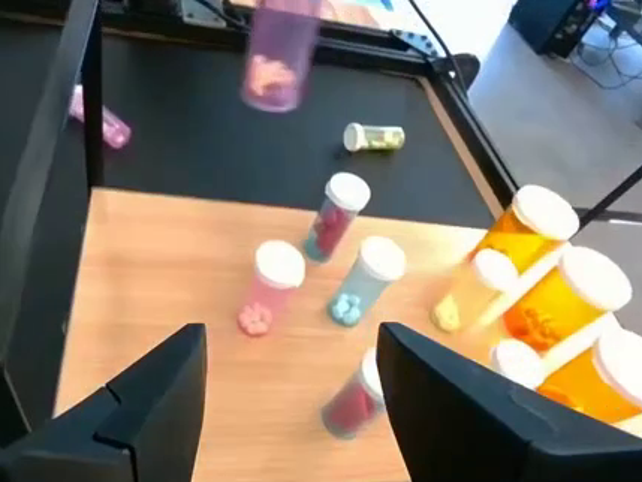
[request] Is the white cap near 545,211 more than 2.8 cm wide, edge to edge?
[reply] yes
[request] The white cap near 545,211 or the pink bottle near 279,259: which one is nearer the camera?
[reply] pink bottle
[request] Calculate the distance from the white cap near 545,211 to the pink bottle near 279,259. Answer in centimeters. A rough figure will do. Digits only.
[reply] 20
